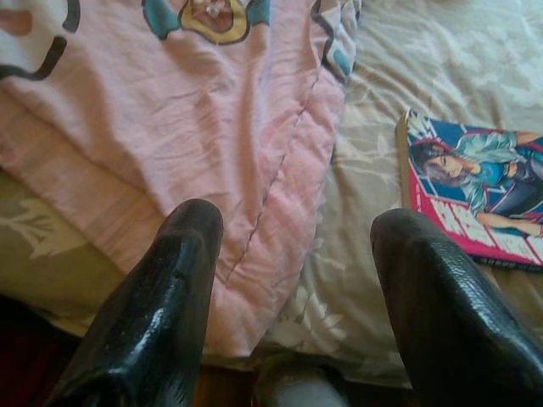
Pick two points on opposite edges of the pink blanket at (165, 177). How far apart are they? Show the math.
Real size ≈ 24.9 cm
Edge pixels: (19, 177), (323, 177)
Size in pixels = 323 − 19 = 304 px
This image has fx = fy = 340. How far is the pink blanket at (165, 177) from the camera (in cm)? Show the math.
Distance = focal length × real size ÷ size in pixels = 340 × 24.9 ÷ 304 = 27.8 cm
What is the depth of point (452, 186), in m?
0.322
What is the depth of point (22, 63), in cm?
27.1
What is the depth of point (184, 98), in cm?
30.9
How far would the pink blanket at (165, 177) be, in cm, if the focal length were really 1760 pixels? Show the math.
Distance = focal length × real size ÷ size in pixels = 1760 × 24.9 ÷ 304 = 144.2 cm
